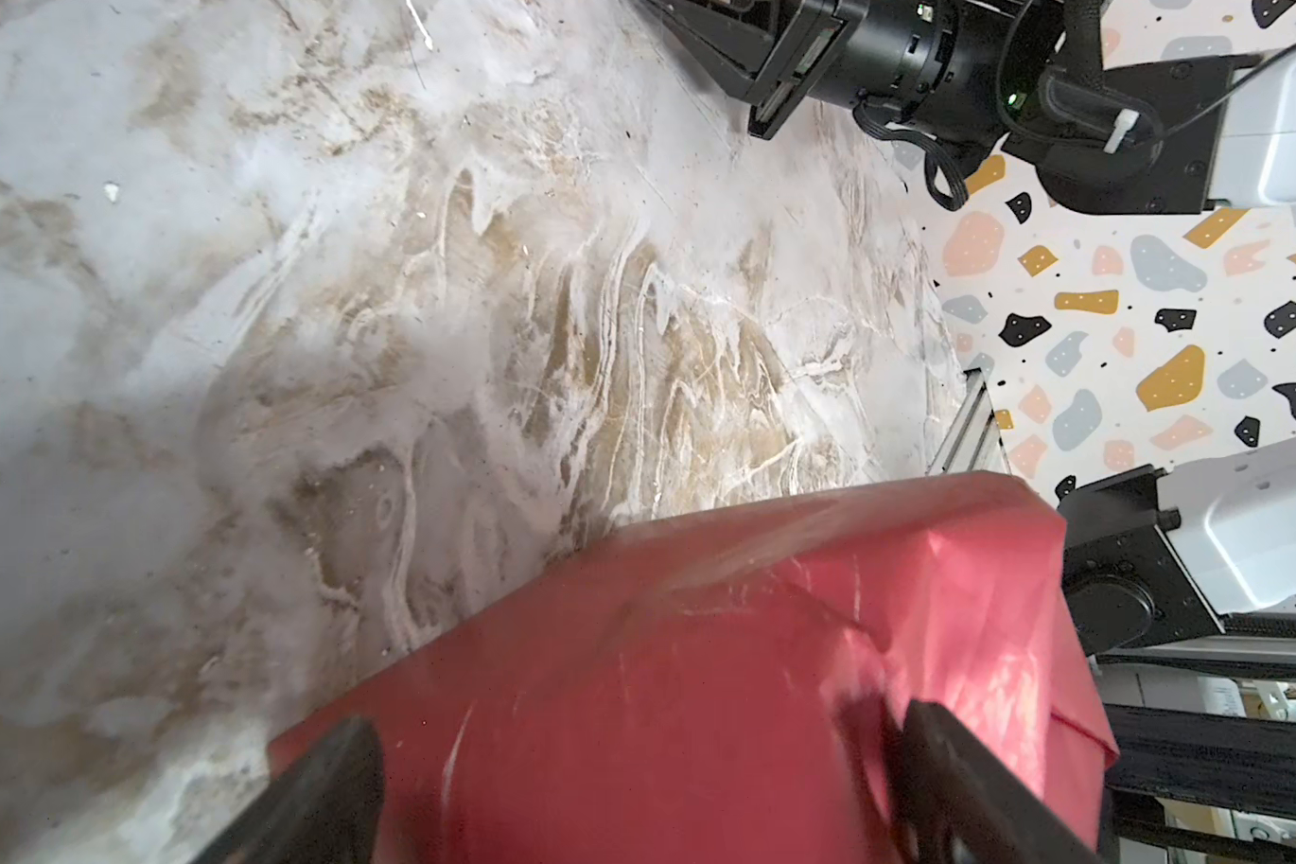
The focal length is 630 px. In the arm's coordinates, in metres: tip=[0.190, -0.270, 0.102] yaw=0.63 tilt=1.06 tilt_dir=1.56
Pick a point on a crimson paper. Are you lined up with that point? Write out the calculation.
Crimson paper: pixel (679, 678)
Where the gripper would land if it went straight down: (635, 758)
Offset right in the image: about 0.000 m
Offset up in the image: about 0.010 m
Image right, in the arm's axes = (cos(yaw), sin(yaw)) = (cos(0.63), sin(0.63)) = (0.808, 0.589)
Image up, in the arm's axes = (-sin(yaw), cos(yaw)) = (-0.589, 0.808)
Move = offset right * image right + offset up * image up = 0.000 * (0.808, 0.589) + 0.010 * (-0.589, 0.808) = (-0.006, 0.008) m
Goal = tip + move = (0.190, -0.270) + (-0.006, 0.008) = (0.184, -0.262) m
Distance to move = sqrt((-0.006)^2 + 0.008^2) = 0.010 m
Lined up (within 0.02 m)? 0.010 < 0.02, so yes
